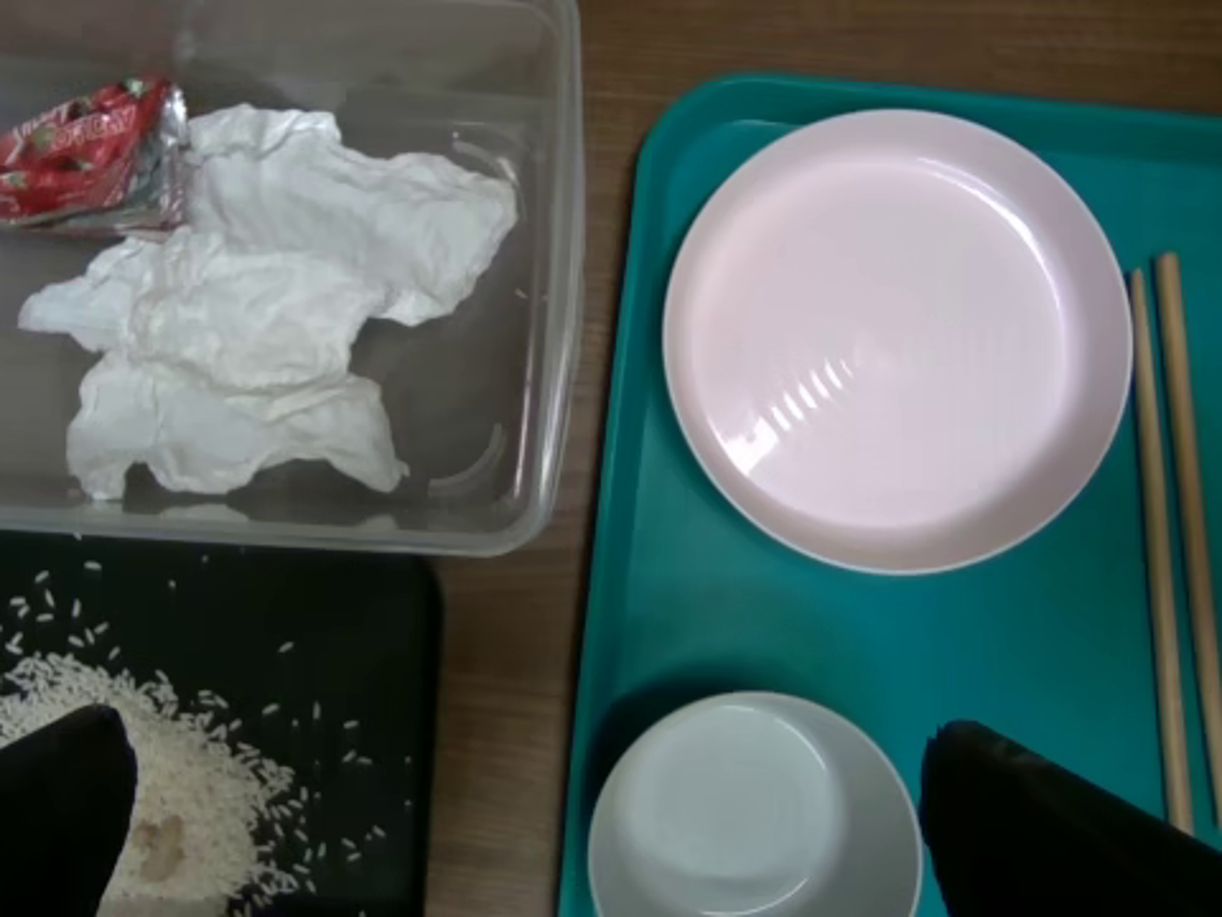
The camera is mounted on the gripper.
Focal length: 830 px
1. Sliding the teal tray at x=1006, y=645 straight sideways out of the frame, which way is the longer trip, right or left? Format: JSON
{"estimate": "left"}
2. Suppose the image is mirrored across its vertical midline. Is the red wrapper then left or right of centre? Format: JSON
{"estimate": "right"}
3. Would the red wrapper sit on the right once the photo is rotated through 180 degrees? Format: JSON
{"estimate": "yes"}
